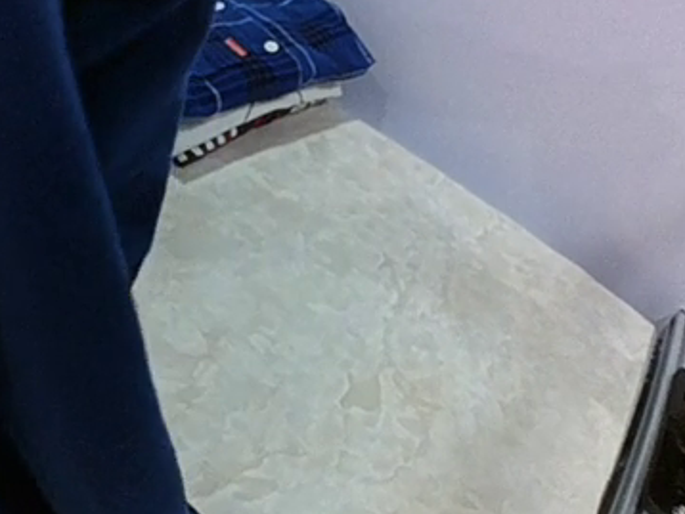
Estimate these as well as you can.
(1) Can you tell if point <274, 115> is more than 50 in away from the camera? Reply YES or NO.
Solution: NO
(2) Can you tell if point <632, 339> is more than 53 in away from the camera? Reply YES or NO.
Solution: NO
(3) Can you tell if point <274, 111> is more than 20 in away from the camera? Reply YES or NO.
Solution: YES
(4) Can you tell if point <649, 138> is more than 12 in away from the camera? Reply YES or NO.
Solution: YES
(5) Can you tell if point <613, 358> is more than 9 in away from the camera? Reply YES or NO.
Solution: YES
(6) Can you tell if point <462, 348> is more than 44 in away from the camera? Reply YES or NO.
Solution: NO
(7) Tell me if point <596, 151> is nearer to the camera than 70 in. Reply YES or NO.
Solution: YES
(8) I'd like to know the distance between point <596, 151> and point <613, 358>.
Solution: 8.9 in
